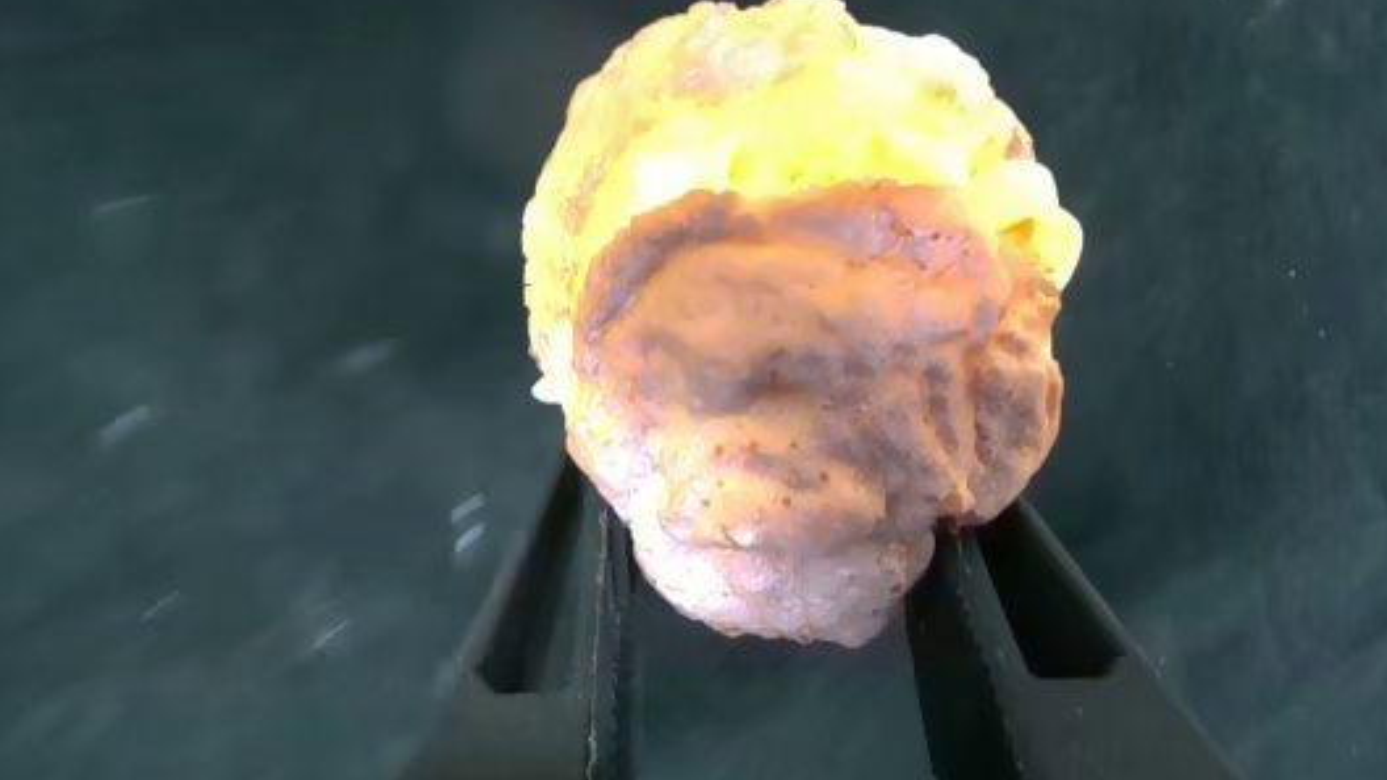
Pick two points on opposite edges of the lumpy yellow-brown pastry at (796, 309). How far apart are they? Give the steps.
Physical size ≈ 6.1 cm
Edge pixels: (568, 448), (1037, 163)
Size in pixels = √((1037 − 568)² + (448 − 163)²) = 549 px
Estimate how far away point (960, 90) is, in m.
0.090
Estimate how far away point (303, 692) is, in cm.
14.6
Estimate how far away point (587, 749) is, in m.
0.071
